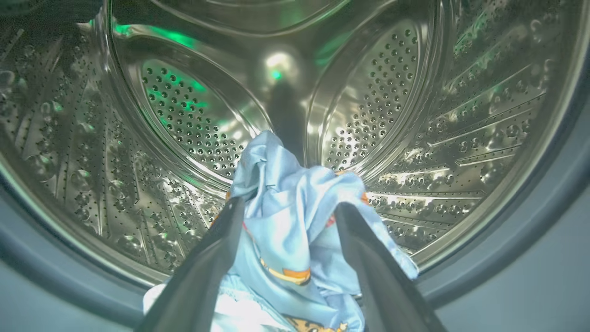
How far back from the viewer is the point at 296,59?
348 millimetres

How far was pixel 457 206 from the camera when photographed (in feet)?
0.937

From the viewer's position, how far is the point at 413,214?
337 mm

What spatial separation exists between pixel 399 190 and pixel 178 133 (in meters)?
0.396

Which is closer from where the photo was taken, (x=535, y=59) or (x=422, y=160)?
(x=535, y=59)

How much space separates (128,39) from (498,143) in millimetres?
506

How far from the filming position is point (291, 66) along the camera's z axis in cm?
35.3

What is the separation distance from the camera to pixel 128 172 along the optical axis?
12.37 inches

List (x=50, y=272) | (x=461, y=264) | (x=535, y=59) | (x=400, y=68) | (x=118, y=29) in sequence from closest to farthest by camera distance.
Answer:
(x=50, y=272) → (x=461, y=264) → (x=535, y=59) → (x=118, y=29) → (x=400, y=68)

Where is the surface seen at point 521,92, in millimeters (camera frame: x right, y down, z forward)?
(254, -93, 241)

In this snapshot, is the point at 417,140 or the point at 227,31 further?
the point at 417,140

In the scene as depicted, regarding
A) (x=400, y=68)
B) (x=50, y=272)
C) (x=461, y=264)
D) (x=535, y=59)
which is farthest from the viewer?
(x=400, y=68)

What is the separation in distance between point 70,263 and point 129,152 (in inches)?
9.28

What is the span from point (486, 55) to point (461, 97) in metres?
0.059

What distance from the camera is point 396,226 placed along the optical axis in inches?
13.52

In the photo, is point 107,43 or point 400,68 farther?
point 400,68

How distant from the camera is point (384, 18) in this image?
0.335 m

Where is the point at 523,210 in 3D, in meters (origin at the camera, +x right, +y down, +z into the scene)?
(0.143, 0.021, 0.136)

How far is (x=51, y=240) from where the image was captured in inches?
5.23

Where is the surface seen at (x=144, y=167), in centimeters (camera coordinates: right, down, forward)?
(-23.0, -1.4, 34.5)

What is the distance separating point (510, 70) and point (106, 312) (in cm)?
44.2

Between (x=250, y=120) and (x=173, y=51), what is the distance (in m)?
0.150

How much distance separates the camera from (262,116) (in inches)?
15.46
